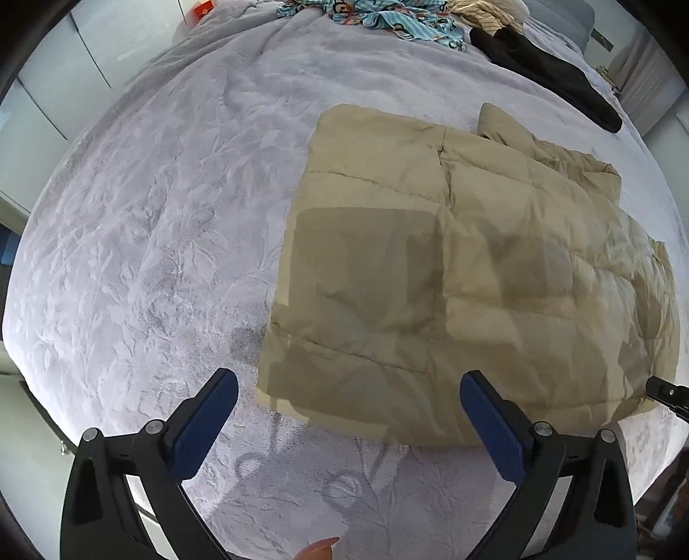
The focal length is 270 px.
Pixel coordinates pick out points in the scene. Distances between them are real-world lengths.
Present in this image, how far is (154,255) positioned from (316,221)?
0.592 ft

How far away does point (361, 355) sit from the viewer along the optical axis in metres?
0.166

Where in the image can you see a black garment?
(547, 64)

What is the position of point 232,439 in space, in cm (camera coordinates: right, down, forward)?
(-9.0, 11.6, 17.3)

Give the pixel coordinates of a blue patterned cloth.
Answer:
[378, 17]

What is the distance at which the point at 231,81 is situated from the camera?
29.6 centimetres

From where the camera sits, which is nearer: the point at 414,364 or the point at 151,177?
the point at 414,364

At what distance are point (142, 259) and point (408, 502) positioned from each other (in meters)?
0.339

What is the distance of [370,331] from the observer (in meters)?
0.169

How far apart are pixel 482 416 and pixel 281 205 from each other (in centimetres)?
22.9

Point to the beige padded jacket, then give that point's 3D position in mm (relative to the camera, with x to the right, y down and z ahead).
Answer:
(452, 266), at (74, -18, 176)

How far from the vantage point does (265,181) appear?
0.243m

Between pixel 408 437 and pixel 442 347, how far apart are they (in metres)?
0.066

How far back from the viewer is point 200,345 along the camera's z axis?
0.650ft

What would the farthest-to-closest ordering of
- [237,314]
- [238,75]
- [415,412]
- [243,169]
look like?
[238,75] > [243,169] > [237,314] > [415,412]

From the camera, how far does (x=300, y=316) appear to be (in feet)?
0.551

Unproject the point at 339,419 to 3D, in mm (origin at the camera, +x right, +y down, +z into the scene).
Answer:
(-4, 82, 159)

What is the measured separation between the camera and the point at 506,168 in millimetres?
187

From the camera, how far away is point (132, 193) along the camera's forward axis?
0.240 metres

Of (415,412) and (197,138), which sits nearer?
(415,412)
